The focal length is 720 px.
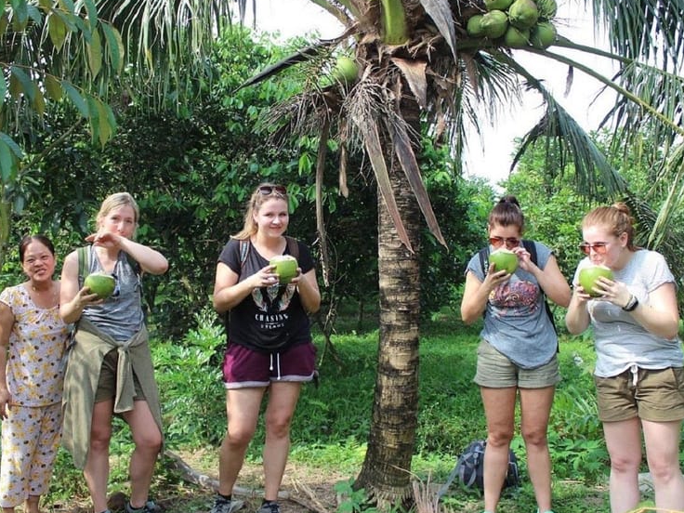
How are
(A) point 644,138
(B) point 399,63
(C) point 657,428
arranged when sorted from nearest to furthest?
(C) point 657,428 → (B) point 399,63 → (A) point 644,138

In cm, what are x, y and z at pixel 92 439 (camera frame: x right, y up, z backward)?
(-118, -87, -341)

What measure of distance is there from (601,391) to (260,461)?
3.11 m

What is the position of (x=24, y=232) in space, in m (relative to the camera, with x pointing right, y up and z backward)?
(-3.02, 0.23, -6.84)

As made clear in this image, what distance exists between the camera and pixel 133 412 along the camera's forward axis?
3.49 meters

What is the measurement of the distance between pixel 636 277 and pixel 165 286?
5.23 m

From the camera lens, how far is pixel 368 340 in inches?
445

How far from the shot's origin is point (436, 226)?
3.17 metres

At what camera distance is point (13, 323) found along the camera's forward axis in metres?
3.49

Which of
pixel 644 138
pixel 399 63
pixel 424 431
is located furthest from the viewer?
pixel 424 431

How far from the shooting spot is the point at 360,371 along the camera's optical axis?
8.80 m

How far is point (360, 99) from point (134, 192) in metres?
3.84

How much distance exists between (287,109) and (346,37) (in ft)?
1.76

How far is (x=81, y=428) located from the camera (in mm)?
3336

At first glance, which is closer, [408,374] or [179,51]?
[408,374]

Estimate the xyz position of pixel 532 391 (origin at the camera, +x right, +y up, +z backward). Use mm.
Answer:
(893, -632, -3376)

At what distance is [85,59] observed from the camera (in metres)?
4.39

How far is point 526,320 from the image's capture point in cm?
343

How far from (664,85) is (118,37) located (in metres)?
3.19

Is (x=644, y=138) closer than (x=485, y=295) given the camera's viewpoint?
No

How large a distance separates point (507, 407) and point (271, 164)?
3.91m

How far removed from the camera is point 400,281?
146 inches

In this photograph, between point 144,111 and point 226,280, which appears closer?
point 226,280
